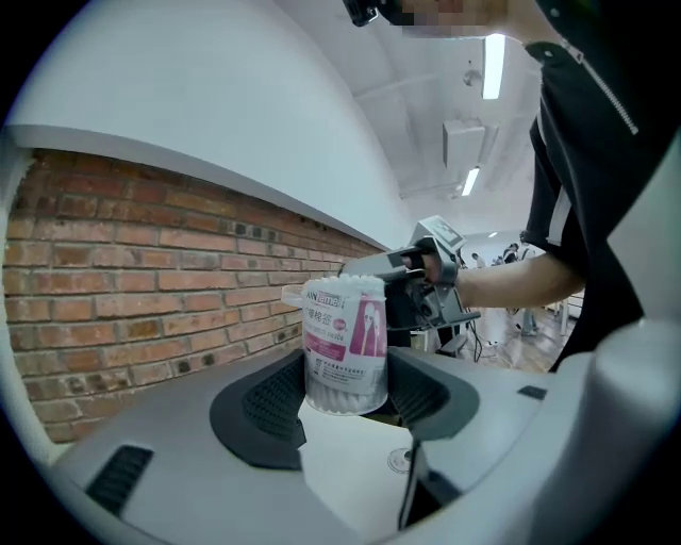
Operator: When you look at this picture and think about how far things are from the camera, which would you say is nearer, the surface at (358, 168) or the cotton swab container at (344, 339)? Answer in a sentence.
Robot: Of the surface at (358, 168) and the cotton swab container at (344, 339), the shallower in depth is the cotton swab container at (344, 339).
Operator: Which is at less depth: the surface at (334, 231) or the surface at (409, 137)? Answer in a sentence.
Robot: Between the surface at (334, 231) and the surface at (409, 137), the lens is nearest to the surface at (334, 231).
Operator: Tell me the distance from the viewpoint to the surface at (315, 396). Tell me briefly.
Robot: The scene depth at the surface at (315, 396) is 7.9cm.
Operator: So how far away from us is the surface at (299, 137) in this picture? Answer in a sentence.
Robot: The distance between the camera and the surface at (299, 137) comes out to 54.6cm.
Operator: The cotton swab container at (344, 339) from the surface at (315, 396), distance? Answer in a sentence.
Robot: From the cotton swab container at (344, 339) to the surface at (315, 396) it is 4.2cm.
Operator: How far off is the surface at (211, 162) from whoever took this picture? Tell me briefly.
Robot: The surface at (211, 162) is at a depth of 27.5cm.
